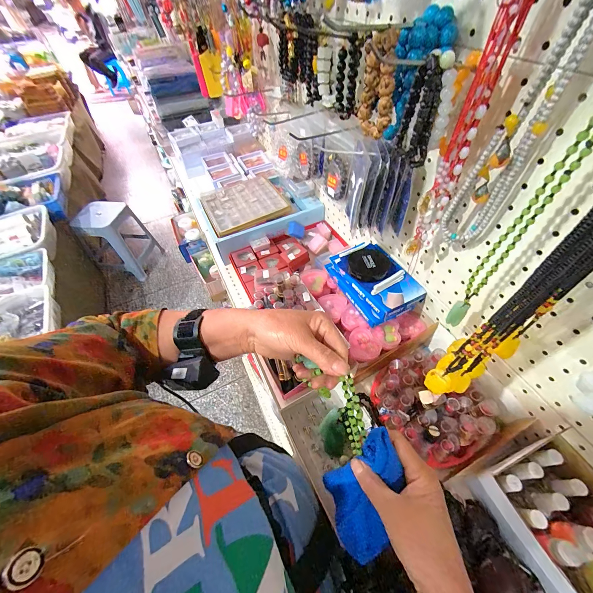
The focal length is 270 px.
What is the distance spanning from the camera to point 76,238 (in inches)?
63.31

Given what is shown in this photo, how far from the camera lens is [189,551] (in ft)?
0.603

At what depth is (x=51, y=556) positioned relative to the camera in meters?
0.136

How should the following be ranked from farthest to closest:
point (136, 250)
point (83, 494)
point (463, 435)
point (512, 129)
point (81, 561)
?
point (136, 250) → point (463, 435) → point (512, 129) → point (83, 494) → point (81, 561)

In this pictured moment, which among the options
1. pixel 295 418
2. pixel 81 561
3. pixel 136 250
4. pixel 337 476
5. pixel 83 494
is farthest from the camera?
pixel 136 250

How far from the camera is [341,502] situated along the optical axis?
0.955 ft

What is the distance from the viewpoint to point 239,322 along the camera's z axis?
12.16 inches

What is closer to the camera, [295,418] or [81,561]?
[81,561]

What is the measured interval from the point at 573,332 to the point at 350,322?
28.5cm

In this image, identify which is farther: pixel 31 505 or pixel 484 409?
pixel 484 409

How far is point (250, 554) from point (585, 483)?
397mm

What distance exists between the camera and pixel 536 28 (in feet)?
0.725

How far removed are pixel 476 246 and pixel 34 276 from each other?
5.223 feet

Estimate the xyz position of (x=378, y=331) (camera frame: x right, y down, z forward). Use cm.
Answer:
(14.4, 6.2, 47.8)

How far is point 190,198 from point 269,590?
3.600ft

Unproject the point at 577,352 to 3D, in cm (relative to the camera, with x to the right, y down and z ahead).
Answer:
(29.8, 5.9, 28.6)

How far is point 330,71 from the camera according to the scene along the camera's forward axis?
0.411 meters

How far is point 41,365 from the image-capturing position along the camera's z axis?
0.709 ft

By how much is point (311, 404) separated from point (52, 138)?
2.679m

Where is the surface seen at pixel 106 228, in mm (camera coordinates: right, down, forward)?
(-1076, -385, 1528)

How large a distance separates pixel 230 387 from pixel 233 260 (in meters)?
0.901

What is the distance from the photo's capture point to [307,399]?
0.452 m
